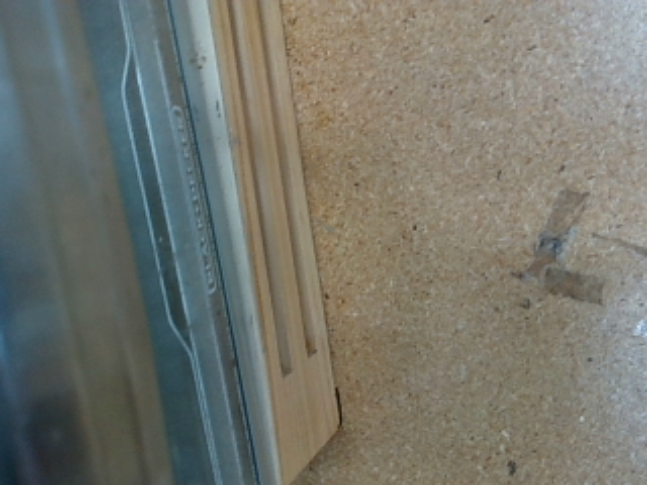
(1) What's the camera depth reading for the spot at 318,395? Roughly is fine.
Solution: 291 mm
(2) Work out how far the spot at 197,376 is from the camera's viewpoint. Roughly is fine.
Solution: 228 mm
(3) Is the spot at 187,23 less than 300 mm from the camera? (yes/no)
Solution: yes
(4) Length of the straight line joining the spot at 197,376 and the spot at 318,395? Roughly is fine.
Solution: 80 mm
(5) please estimate depth for the spot at 247,85
Roughly is fine.
Solution: 255 mm
(6) I'm wondering how far the spot at 3,235 is from the spot at 247,85. Roughly is fine.
Solution: 108 mm
(7) What depth would a depth sensor at the camera report for the spot at 409,393? Roughly is fine.
Solution: 296 mm
